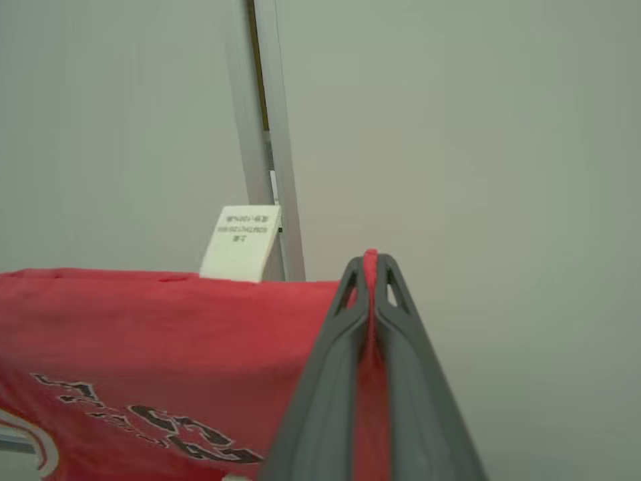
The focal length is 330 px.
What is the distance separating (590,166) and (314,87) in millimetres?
423

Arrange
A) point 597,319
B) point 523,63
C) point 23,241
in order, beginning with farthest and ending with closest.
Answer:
1. point 23,241
2. point 597,319
3. point 523,63

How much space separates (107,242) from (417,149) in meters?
0.579

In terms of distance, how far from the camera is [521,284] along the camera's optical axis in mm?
492

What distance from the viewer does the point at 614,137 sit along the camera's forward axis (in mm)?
415

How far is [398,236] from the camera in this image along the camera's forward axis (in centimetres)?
51.7

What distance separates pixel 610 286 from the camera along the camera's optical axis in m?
0.462

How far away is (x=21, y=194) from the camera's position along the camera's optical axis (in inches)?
25.96

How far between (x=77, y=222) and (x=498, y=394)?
2.714 ft

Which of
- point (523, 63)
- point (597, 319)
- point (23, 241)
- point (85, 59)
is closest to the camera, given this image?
point (523, 63)

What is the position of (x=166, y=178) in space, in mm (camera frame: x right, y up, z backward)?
(-258, 106, -589)

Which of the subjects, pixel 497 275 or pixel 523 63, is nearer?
pixel 523 63

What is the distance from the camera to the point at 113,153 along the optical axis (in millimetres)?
599

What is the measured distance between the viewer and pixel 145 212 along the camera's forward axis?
61.4 centimetres

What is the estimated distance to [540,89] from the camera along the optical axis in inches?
16.71

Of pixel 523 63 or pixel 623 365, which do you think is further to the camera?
pixel 623 365

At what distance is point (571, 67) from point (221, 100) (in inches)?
20.33

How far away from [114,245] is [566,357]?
0.824 metres

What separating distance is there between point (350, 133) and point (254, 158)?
0.534 ft

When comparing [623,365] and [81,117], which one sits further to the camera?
[81,117]

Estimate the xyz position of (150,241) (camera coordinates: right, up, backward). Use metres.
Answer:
(-0.303, -0.002, -0.627)

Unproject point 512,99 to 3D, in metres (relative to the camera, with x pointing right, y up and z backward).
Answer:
(0.273, 0.201, -0.436)

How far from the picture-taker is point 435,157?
1.569 feet
